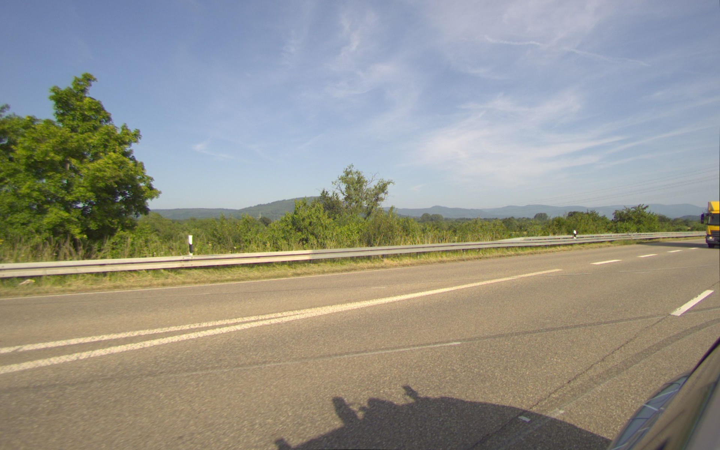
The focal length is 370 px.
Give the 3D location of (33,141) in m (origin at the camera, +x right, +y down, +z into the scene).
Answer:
(-10.07, -2.38, 11.65)

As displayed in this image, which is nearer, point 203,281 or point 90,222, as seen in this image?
point 203,281

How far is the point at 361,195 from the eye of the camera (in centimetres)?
5469

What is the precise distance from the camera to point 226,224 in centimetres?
1962

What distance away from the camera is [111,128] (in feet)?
44.9

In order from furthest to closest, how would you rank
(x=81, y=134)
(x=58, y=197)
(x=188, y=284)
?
(x=81, y=134) > (x=58, y=197) > (x=188, y=284)

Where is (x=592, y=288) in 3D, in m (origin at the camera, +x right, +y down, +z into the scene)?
(5.48, 1.50, 8.61)

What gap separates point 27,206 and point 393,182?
41.8 meters

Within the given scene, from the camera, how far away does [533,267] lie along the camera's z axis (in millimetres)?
12520

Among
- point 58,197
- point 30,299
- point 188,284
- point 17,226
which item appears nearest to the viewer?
point 30,299

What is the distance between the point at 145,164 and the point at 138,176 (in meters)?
1.30

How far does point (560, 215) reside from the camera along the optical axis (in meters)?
40.2

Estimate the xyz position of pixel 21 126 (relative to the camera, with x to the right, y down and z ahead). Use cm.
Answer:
(-1161, -313, 1294)

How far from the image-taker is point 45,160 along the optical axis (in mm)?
11666

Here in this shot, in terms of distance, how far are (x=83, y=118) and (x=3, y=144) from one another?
3446 mm

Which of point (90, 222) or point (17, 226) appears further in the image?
point (90, 222)

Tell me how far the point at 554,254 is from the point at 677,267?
6.47m

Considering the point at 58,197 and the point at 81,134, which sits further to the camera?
the point at 81,134

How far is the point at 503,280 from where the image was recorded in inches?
378

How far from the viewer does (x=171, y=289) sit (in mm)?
8902

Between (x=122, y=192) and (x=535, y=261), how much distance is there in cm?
1684

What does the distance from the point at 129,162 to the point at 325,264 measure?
933 centimetres

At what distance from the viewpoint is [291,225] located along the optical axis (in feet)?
75.6
